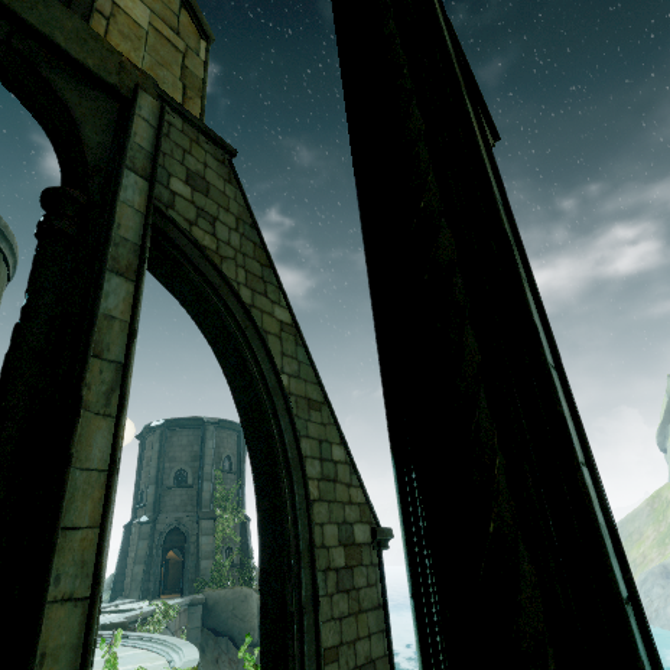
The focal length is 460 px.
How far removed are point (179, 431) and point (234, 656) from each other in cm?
1240

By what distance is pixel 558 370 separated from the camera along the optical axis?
2357 mm

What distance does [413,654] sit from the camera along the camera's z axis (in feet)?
203

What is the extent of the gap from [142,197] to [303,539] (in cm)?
502

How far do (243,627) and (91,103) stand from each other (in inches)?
995

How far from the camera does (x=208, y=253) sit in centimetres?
648

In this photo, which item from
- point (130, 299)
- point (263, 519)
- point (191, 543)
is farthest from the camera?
point (191, 543)

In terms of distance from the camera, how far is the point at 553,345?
242cm

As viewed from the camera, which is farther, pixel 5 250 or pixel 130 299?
pixel 5 250

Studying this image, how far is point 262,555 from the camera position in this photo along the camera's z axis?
6.47 metres

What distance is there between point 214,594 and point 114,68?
24898 millimetres

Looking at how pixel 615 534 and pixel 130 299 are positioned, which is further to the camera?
pixel 130 299

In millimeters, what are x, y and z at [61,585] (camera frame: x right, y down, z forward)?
(-2218, 2009, 3775)

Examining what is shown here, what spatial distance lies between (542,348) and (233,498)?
30489mm

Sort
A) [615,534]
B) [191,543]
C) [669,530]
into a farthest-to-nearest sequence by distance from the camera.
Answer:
[669,530], [191,543], [615,534]

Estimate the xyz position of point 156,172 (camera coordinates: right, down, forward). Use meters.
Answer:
(-2.39, -2.17, 5.97)

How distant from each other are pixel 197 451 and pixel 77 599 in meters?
26.5

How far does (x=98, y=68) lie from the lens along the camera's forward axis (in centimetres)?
572

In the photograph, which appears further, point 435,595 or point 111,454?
point 111,454

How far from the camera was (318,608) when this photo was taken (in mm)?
6242

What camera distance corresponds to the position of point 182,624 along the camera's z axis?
69.3ft

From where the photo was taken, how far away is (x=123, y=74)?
605 cm

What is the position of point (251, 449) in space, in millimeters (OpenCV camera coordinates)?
(-1243, 1670, 6862)
